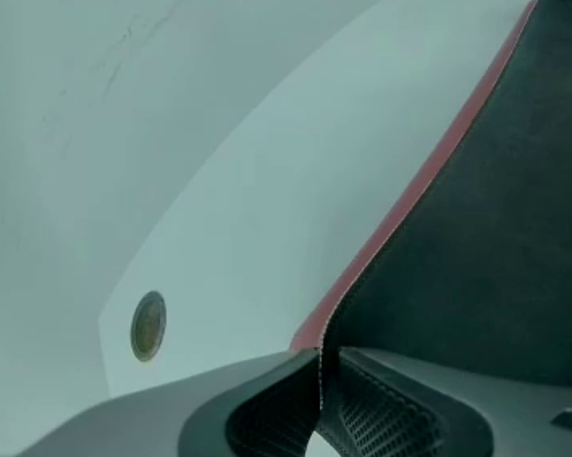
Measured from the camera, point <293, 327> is 13.8 cm away.
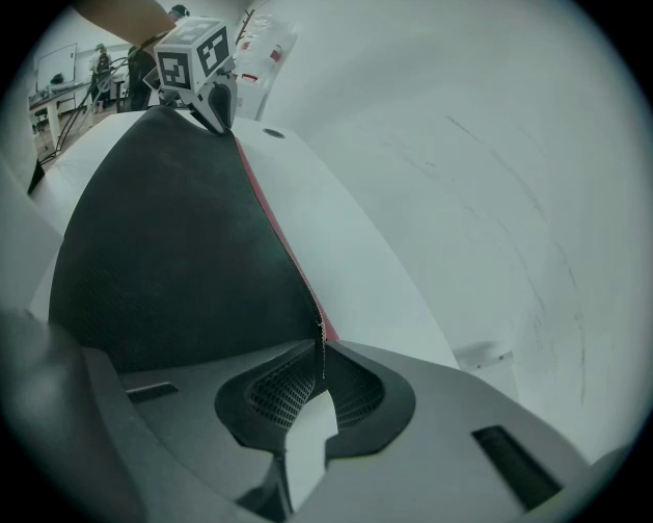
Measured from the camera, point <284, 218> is 19.9 cm away.
